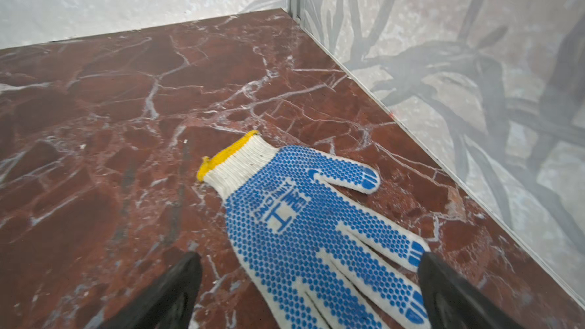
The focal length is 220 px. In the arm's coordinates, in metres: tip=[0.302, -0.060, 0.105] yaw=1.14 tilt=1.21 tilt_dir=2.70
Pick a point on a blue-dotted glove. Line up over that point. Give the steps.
Blue-dotted glove: pixel (307, 238)
Going straight down, the gripper lands at: (304, 301)
Gap right in the picture ≈ 0.002 m
Gap up in the picture ≈ 0.043 m
Picture right, in the arm's axes = (cos(yaw), sin(yaw)) = (cos(1.14), sin(1.14)) = (0.418, 0.909)
Picture up, in the arm's axes = (-sin(yaw), cos(yaw)) = (-0.909, 0.418)
Move = gap right × picture right + gap up × picture up = 0.002 × (0.418, 0.909) + 0.043 × (-0.909, 0.418) = (-0.038, 0.020) m
Goal = tip + move = (0.302, -0.060) + (-0.038, 0.020) = (0.264, -0.040) m
Distance to move = √((-0.038)² + 0.020²) = 0.043 m
Lined up already (within 0.02 m)? 0.043 ≥ 0.02, so no
